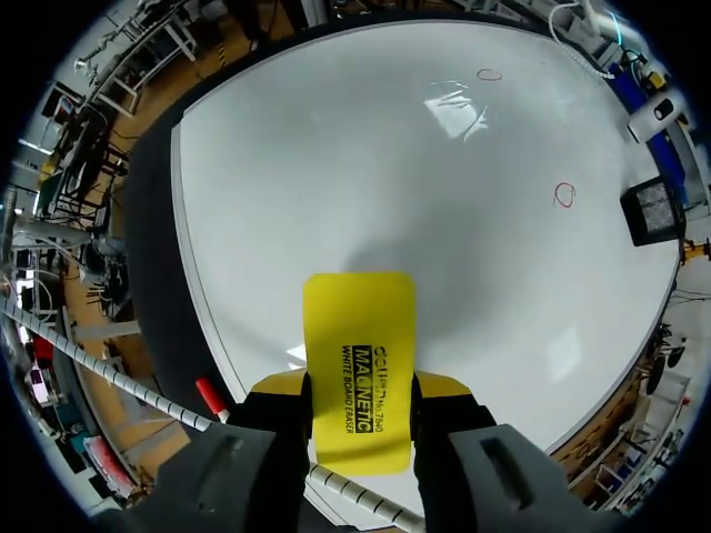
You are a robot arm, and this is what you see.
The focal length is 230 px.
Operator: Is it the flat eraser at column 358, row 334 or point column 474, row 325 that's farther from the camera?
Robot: point column 474, row 325
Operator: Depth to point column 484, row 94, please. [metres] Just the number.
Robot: 0.167
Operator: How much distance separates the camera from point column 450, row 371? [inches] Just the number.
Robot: 6.2
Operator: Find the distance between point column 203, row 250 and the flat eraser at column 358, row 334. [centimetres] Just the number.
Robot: 17.1
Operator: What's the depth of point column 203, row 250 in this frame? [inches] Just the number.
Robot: 6.9
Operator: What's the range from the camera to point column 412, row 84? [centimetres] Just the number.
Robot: 17.2
